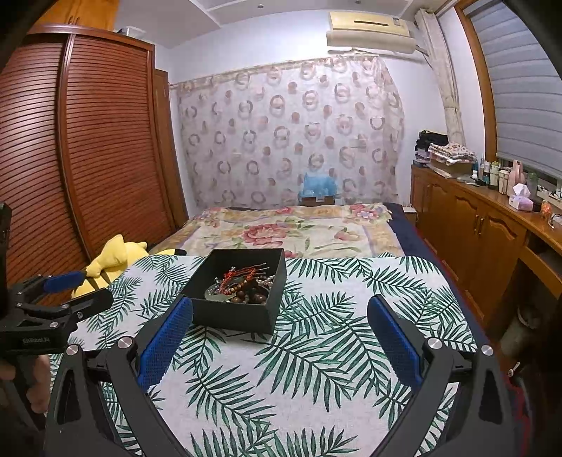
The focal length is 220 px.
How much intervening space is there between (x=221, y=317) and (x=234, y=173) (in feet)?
6.88

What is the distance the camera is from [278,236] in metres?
1.19

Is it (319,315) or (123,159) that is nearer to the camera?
(319,315)

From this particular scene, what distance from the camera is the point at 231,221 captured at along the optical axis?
4.766 ft

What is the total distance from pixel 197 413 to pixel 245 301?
0.18 meters

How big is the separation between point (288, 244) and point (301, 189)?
1189mm

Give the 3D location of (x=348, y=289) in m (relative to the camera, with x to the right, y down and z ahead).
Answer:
(0.107, 0.082, 0.320)

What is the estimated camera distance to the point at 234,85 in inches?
69.28

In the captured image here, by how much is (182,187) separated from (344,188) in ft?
5.94

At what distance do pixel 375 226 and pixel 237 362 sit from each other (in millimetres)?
1141

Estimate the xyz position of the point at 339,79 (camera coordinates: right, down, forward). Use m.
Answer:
(0.565, -1.491, 1.603)

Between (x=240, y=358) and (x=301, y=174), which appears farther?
(x=301, y=174)

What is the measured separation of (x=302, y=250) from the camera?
1021 mm

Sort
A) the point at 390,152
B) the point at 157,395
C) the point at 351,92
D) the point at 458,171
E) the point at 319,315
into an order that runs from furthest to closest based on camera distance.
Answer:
1. the point at 390,152
2. the point at 351,92
3. the point at 458,171
4. the point at 319,315
5. the point at 157,395

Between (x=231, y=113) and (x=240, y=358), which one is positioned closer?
(x=240, y=358)

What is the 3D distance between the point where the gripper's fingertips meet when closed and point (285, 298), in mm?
201

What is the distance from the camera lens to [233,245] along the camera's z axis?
114.7 centimetres

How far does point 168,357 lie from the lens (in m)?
0.08

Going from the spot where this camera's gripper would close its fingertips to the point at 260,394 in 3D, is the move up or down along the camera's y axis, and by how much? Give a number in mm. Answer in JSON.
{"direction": "down", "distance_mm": 132}

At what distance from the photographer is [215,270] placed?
365 mm

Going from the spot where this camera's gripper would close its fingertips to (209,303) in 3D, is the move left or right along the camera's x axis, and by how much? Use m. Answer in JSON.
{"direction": "left", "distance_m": 0.089}

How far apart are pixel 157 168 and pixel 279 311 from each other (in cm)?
136.0

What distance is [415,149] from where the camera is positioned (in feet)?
5.73

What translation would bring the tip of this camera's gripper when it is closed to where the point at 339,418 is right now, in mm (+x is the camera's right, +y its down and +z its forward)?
(56, 139, 20)

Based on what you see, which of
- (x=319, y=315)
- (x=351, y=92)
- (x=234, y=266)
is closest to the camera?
(x=319, y=315)

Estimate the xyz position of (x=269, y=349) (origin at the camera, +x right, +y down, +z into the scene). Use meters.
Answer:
(-0.013, 0.138, 0.241)

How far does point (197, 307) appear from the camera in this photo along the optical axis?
0.26 m
